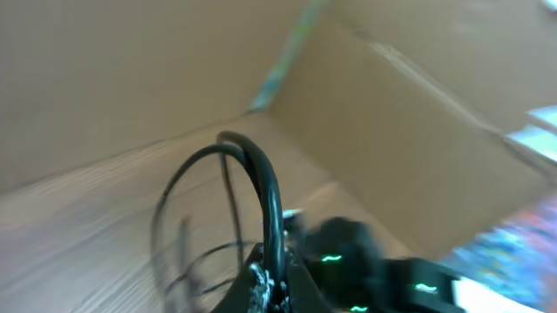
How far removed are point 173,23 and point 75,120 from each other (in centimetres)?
25.7

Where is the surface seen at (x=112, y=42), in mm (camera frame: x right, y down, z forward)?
(-275, -189, 469)

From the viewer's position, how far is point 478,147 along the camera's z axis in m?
0.769

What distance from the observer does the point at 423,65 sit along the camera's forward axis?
0.793m

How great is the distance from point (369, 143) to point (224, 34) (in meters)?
0.577

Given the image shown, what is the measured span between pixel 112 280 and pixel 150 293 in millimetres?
68

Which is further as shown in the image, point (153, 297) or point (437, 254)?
point (437, 254)

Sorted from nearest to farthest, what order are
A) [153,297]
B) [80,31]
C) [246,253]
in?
1. [80,31]
2. [153,297]
3. [246,253]

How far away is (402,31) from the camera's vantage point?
79.6cm

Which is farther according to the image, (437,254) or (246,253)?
(437,254)

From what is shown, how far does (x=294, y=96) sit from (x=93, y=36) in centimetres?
72.5

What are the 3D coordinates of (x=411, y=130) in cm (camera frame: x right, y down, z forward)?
(40.3, -8.0, 86.1)

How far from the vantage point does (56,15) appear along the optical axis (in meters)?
0.385

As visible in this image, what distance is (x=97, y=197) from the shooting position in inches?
22.63

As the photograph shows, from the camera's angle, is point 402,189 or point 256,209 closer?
point 256,209

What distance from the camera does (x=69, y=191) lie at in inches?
21.99

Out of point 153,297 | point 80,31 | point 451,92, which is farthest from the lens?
point 451,92

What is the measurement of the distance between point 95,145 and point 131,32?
26.5cm

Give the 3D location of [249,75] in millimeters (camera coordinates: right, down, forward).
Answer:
(-86, -236, 836)

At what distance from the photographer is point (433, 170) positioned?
2.809ft

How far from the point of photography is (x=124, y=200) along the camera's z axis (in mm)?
599

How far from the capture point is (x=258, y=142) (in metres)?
0.932

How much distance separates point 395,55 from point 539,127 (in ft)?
1.295
